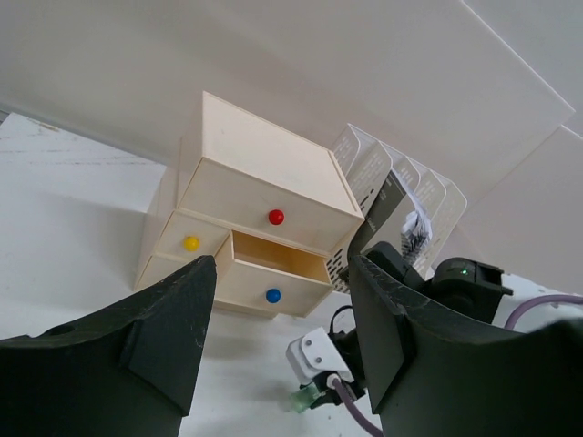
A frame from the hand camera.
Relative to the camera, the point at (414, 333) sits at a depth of 2.8 inches.
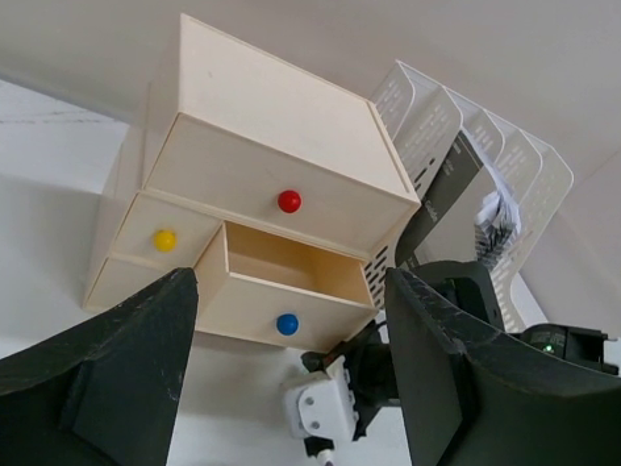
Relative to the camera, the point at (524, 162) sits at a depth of 29.2 inches.
